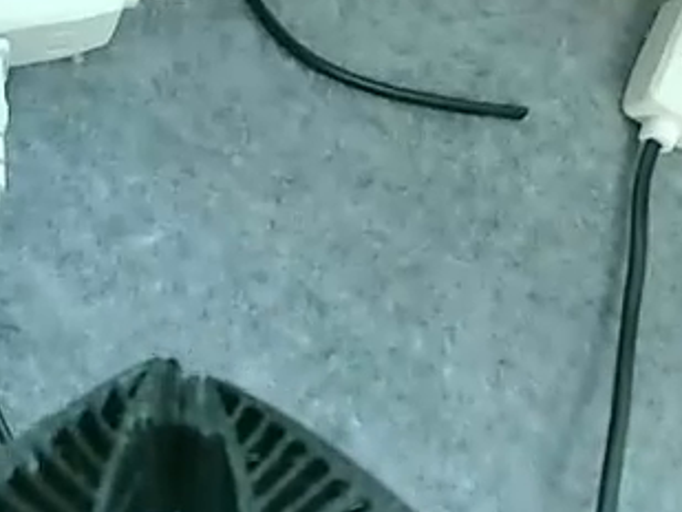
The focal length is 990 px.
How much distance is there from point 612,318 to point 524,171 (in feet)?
0.187

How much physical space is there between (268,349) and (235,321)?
1.3 cm

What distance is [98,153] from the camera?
0.288 metres

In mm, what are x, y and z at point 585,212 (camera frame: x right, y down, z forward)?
(83, -15, 350)

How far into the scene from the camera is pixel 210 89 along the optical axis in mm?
308

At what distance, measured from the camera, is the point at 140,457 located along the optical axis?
0.114 m

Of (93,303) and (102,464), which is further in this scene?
(93,303)

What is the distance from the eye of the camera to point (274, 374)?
293 millimetres

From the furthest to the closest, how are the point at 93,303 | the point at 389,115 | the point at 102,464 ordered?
the point at 389,115 > the point at 93,303 > the point at 102,464

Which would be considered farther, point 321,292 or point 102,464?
point 321,292

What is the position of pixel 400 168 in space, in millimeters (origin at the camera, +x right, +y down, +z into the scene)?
(19, -29, 327)

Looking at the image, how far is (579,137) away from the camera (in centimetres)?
35.7

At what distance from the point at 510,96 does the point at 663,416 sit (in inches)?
4.63

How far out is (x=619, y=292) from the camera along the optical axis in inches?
13.61

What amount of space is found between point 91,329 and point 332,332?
0.073 metres

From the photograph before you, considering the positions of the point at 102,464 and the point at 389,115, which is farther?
the point at 389,115

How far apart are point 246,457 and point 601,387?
24.3cm

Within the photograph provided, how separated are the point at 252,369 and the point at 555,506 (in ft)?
0.341

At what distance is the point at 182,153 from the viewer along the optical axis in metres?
0.299

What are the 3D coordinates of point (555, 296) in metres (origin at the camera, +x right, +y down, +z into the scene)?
(0.070, 0.013, 0.336)

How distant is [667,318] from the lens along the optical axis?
0.350 m

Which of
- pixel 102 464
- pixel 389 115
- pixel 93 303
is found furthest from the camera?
pixel 389 115

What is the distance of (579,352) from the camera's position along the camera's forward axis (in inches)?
13.15
